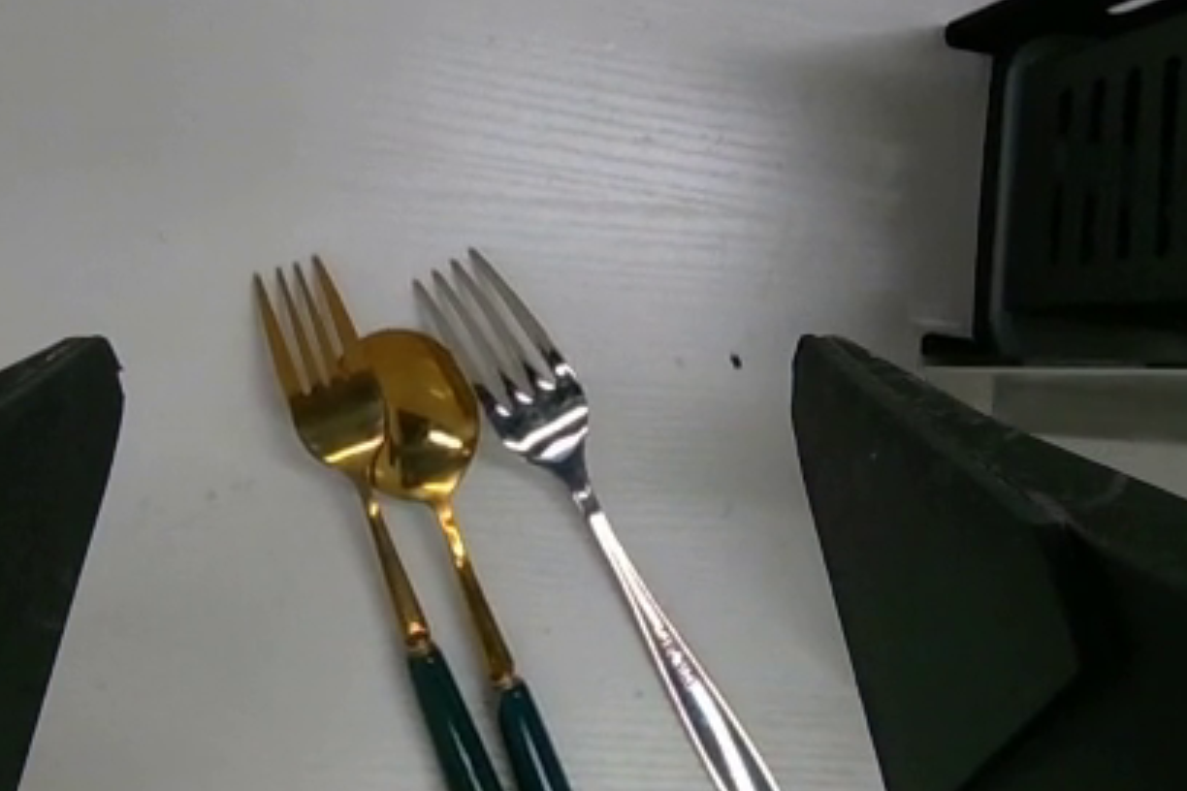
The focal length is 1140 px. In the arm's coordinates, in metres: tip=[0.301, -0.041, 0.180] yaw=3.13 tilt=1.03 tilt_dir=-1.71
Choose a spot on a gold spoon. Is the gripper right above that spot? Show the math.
Gold spoon: pixel (434, 426)
Going straight down, the gripper lands at: (345, 376)
Offset right in the picture ≈ 0.024 m
Offset up in the picture ≈ -0.013 m
Picture right, in the arm's axes = (cos(yaw), sin(yaw)) = (cos(3.13), sin(3.13)) = (-1.000, 0.012)
Picture up, in the arm's axes = (-sin(yaw), cos(yaw)) = (-0.012, -1.000)
Move = offset right · picture right + offset up · picture up = 0.024 · (-1.000, 0.012) + (-0.013) · (-0.012, -1.000) = (-0.024, 0.013) m
New position = tip + move = (0.301, -0.041) + (-0.024, 0.013) = (0.277, -0.028) m
Distance to move = √((-0.024)² + 0.013²) = 0.027 m
Lined up (within 0.02 m)? 0.027 ≥ 0.02, so no
